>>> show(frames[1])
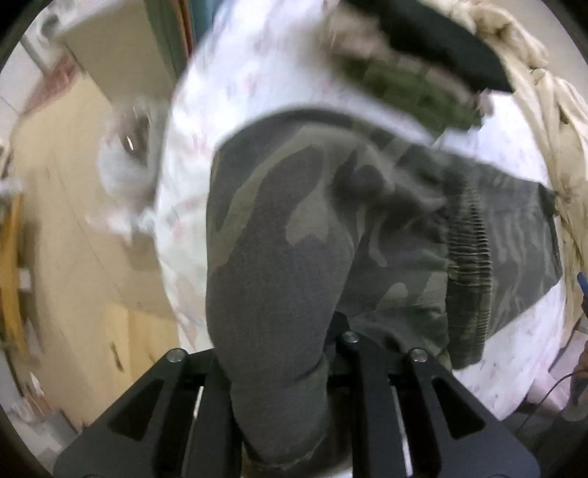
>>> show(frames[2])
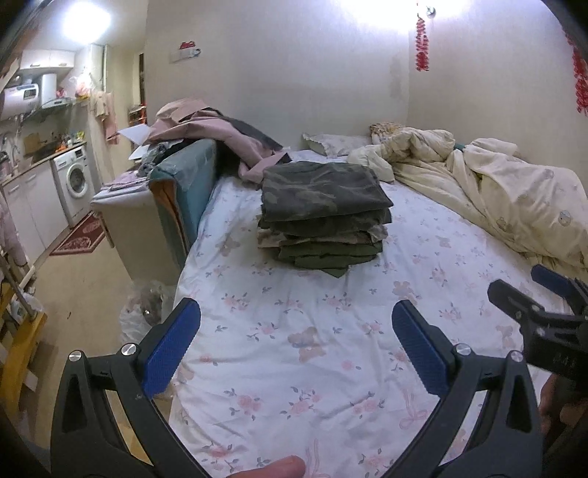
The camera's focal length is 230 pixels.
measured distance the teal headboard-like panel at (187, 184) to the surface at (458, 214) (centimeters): 91.4
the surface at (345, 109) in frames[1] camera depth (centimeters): 23.0
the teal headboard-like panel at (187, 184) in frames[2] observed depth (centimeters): 46.6
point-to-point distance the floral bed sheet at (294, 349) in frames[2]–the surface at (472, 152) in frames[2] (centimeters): 101.4
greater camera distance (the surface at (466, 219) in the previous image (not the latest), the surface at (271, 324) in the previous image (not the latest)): surface at (466, 219) in the previous image (not the latest)
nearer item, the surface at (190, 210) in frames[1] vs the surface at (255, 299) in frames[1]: surface at (255, 299) in frames[1]
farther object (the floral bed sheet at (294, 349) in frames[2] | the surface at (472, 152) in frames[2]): surface at (472, 152) in frames[2]
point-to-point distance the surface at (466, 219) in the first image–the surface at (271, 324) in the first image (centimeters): 17.9
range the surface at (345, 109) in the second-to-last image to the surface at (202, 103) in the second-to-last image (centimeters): 16.1
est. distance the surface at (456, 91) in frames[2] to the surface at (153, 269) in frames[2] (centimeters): 197.2
